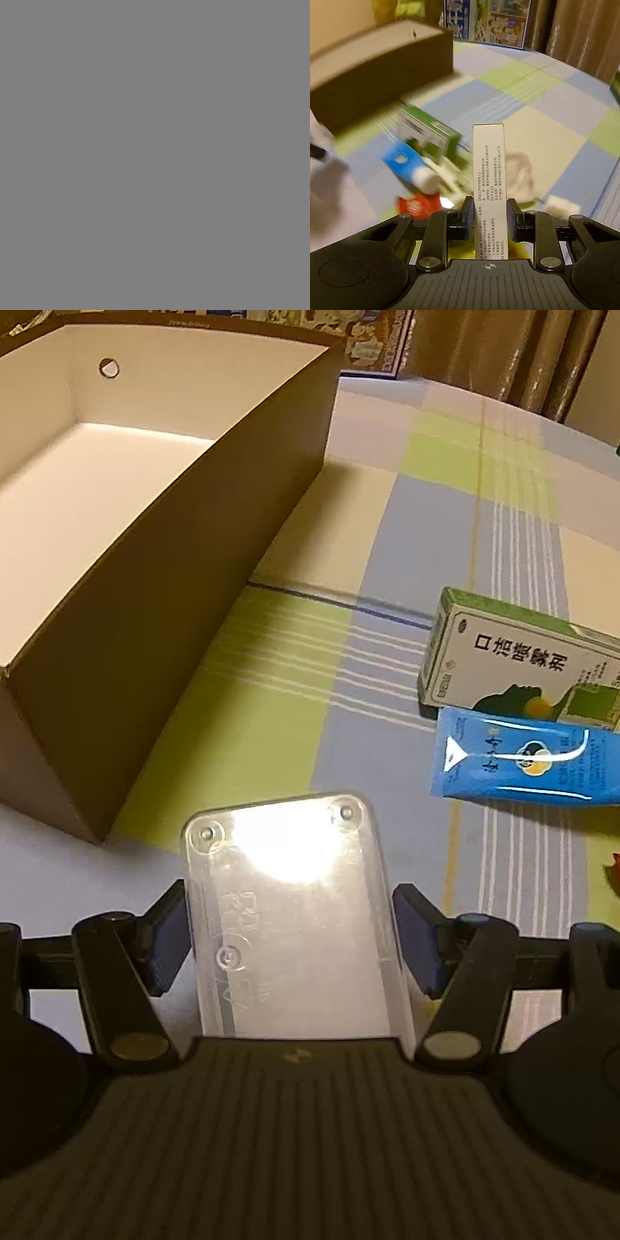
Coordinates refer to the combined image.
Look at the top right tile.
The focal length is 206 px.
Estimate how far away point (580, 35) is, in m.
1.137
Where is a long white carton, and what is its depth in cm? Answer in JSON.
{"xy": [489, 172], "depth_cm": 13.4}
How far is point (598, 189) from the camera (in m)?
0.289
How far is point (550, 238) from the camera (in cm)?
7.1
